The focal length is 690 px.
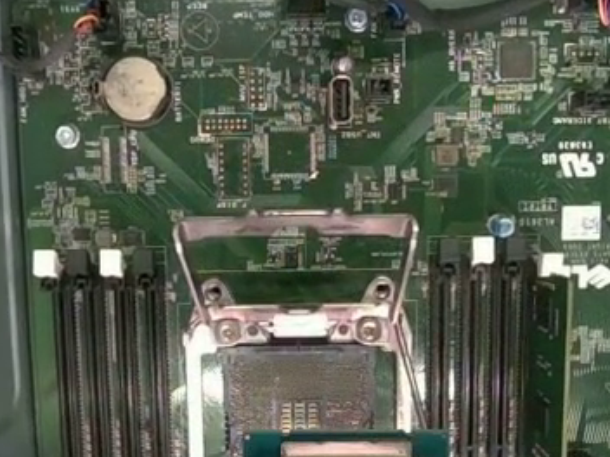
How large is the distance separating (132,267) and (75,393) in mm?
50

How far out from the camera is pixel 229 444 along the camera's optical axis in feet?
0.752

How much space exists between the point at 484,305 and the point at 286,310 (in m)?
0.066

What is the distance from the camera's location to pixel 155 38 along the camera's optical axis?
22.6 centimetres

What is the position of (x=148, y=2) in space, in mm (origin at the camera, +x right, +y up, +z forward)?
(-51, 73, 226)

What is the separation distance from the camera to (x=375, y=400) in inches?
9.08

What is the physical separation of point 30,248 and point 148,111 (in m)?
0.062

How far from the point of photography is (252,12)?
22.6cm

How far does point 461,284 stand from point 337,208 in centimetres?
4.8

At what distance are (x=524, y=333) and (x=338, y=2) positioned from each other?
0.125 metres

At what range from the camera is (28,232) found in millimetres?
230

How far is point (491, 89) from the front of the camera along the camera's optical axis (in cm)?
22.8

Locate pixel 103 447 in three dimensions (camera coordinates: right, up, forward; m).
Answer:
(-0.069, -0.076, 0.232)

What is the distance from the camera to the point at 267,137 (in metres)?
0.228

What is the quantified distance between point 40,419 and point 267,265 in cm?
9.5

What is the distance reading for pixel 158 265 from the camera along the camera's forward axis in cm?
22.9

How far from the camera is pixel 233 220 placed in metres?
0.228

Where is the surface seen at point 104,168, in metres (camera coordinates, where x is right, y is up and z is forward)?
(-0.066, 0.020, 0.229)
